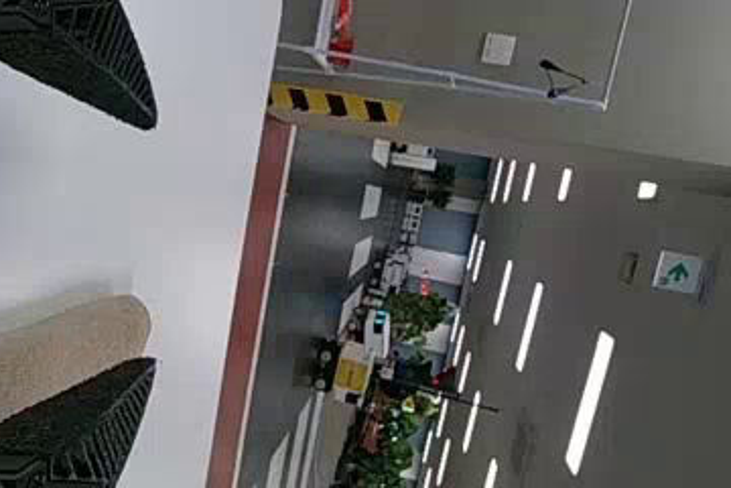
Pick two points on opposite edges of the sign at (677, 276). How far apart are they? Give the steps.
Physical size ≈ 21.8 cm
Edges: (675, 291), (682, 255)
Size in pixels = √((682 − 675)² + (291 − 255)²) = 37 px
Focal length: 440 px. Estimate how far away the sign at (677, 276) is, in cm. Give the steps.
Depth = focal length × physical size ÷ size in pixels = 440 × 21.8 ÷ 37 = 259.2 cm
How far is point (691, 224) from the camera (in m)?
2.871
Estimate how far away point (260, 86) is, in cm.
52.0
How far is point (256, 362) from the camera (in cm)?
342.2
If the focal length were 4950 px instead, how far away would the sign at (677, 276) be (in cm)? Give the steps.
Depth = focal length × physical size ÷ size in pixels = 4950 × 21.8 ÷ 37 = 2916.5 cm
